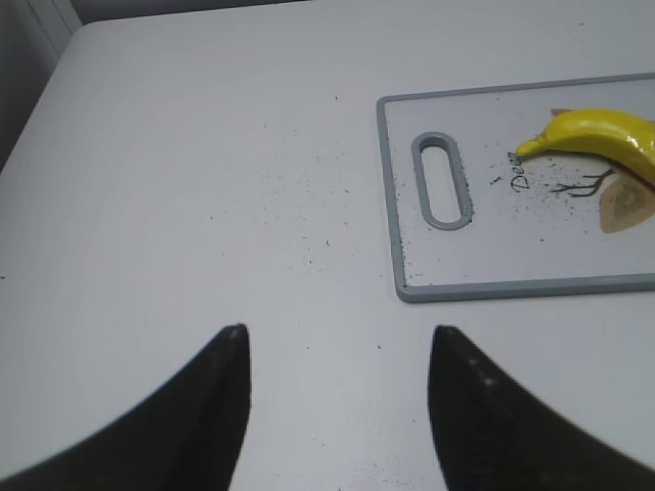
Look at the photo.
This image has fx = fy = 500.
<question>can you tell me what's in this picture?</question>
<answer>a banana lies on a white cutting board with a grey rim, on a white table, with two dark gripper fingers in the foreground.</answer>
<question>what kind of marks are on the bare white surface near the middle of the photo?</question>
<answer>small dark specks</answer>
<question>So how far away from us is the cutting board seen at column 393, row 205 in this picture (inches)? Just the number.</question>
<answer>16.5</answer>
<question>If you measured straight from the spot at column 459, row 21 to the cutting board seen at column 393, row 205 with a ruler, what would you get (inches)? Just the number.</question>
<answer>11.1</answer>
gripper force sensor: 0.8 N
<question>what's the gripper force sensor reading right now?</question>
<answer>0.8 N</answer>
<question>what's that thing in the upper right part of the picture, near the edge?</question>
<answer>it's a yellow banana.</answer>
